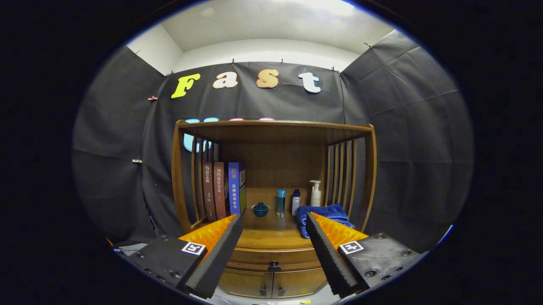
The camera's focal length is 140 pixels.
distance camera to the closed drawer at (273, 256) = 280mm.
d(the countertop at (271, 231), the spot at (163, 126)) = 1254mm.
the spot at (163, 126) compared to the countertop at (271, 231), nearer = The countertop at (271, 231).
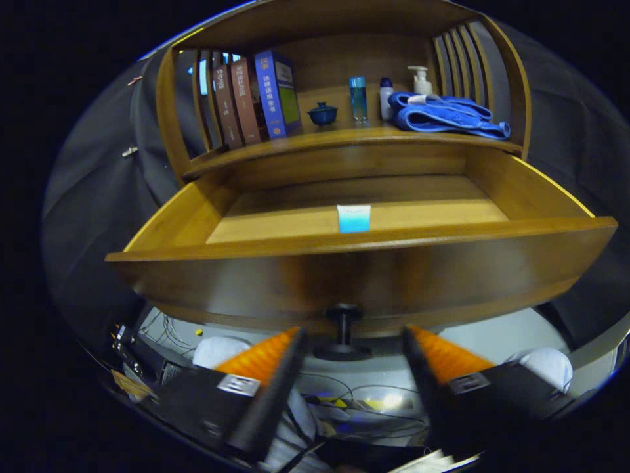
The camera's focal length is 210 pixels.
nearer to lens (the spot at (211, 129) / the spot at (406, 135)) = The spot at (406, 135).
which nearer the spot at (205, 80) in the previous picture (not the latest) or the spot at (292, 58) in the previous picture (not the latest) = The spot at (205, 80) in the previous picture (not the latest).
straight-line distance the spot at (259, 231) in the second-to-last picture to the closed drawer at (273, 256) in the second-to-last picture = 136mm.
